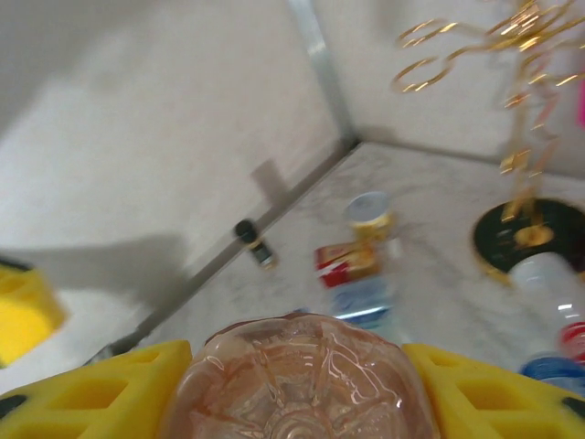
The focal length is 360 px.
**Question:** What's the z-distance of the surface at (331,144) from the camera?
**Answer:** 0.917 m

**Question:** Estimate the distance between the camera and the surface at (492,159).
**Answer:** 0.654 m

**Question:** Order the surface at (5,149) and the surface at (325,113) by distance to the camera: which is closest?
**Answer:** the surface at (5,149)

**Question:** Is the surface at (47,38) nearer the camera than the surface at (339,330), or is it the reverse?
**Answer:** the surface at (339,330)

**Question:** Where along the depth axis is the surface at (244,18), counting from the camera?
**Answer:** 0.685 m

